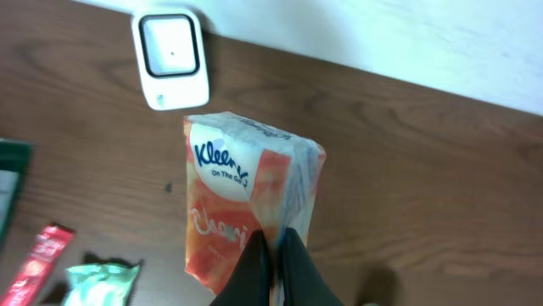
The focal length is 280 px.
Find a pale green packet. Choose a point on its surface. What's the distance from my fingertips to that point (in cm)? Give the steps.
Where the fingertips would meet: at (268, 253), depth ≈ 9.5 cm
Pale green packet: at (100, 281), depth ≈ 35.0 cm
Ahead = object depth - fingertip depth = 35.0 - 9.5 = 25.5 cm
Right of the fingertips ≈ -21.6 cm
Down from the fingertips ≈ 13.2 cm
Straight-line distance = sqrt(ahead^2 + right^2 + down^2) = sqrt(25.5^2 + (-21.6)^2 + 13.2^2) = 35.9 cm
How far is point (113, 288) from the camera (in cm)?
34.8
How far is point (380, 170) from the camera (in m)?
0.497
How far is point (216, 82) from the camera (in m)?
0.462
